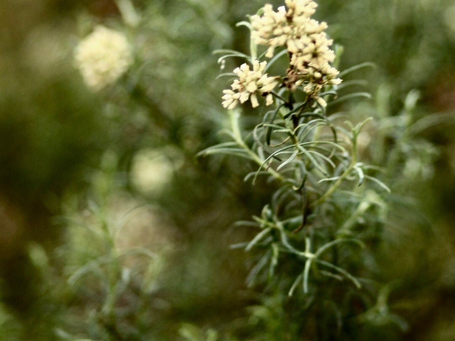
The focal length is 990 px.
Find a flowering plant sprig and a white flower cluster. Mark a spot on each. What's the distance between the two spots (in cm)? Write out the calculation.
Flowering plant sprig: at (302, 153), depth ≈ 26.8 cm
White flower cluster: at (300, 55), depth ≈ 25.1 cm
Gap in the image plane ≈ 2.6 cm
Depth gap = 26.8 - 25.1 = 1.7 cm
Total distance = sqrt(gap in the image plane^2 + depth gap^2) = sqrt(2.6^2 + 1.7^2) = 3.1 cm
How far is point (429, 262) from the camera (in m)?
0.40
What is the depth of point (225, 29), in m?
0.33
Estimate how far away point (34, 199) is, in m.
0.48
